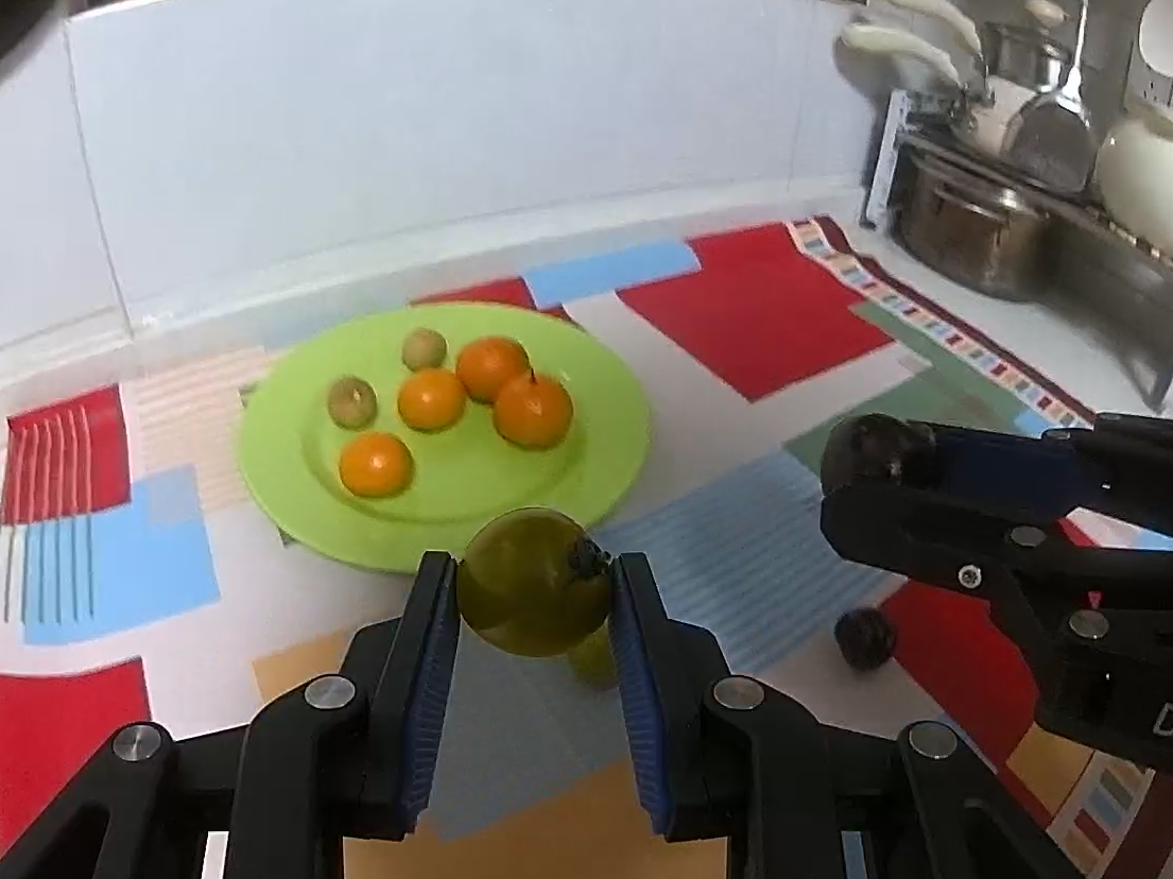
Does the green fruit at [534, 583] come in narrower than 7 centimetres? Yes or no?

yes

Can you tell me if the patterned cloth at [115, 554] is right or left of the green fruit at [534, 583] in this shot?

left

To end up at the patterned cloth at [115, 554], does the green fruit at [534, 583] have to move farther from the camera or closer to it?

farther

